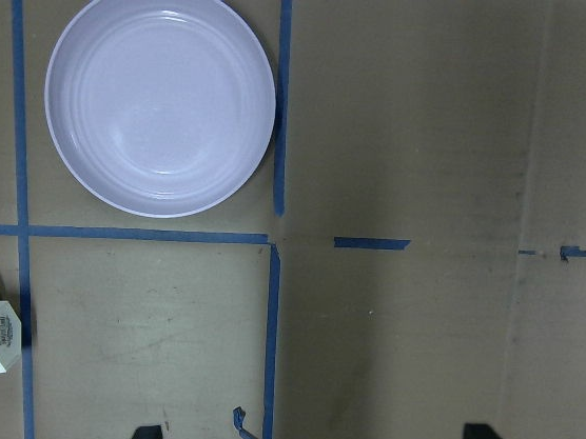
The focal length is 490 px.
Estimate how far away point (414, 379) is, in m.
0.496
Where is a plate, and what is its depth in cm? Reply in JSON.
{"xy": [161, 88], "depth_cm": 44.2}
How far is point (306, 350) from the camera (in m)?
0.488
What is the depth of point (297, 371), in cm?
49.1
